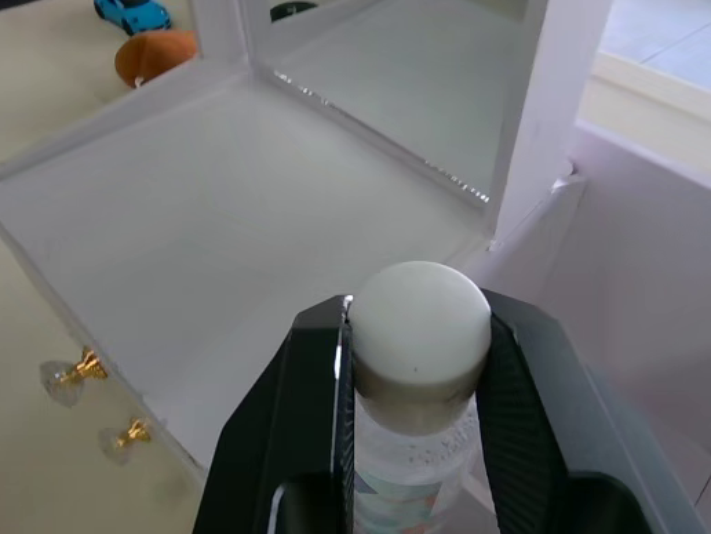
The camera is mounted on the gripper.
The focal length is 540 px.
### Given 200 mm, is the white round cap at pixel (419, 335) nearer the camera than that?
Yep.

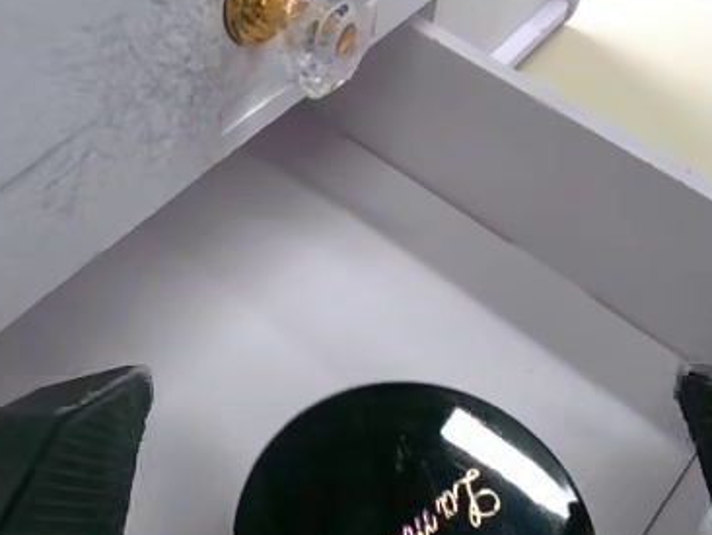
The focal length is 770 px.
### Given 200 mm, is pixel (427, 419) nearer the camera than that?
Yep.

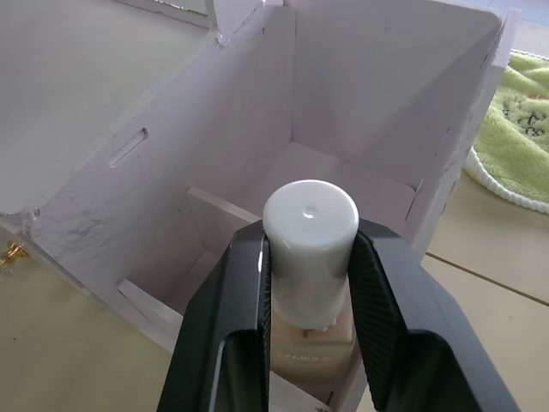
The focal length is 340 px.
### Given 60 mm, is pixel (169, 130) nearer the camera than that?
Nope.

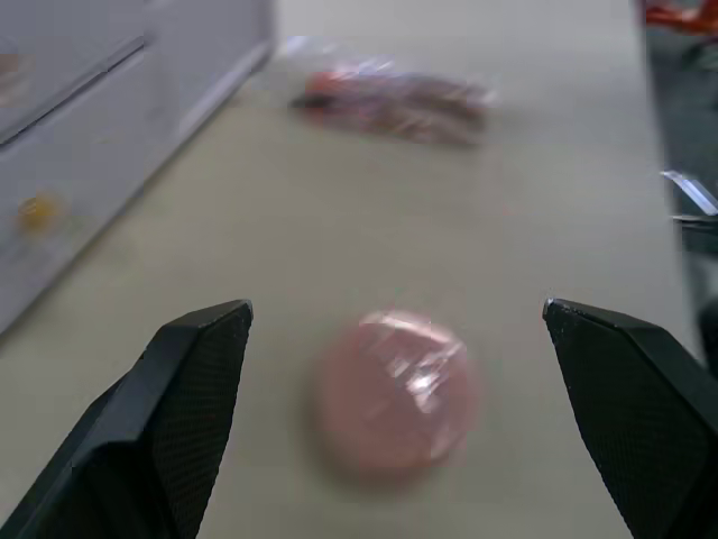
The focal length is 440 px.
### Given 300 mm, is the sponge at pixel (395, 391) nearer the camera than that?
Yep.

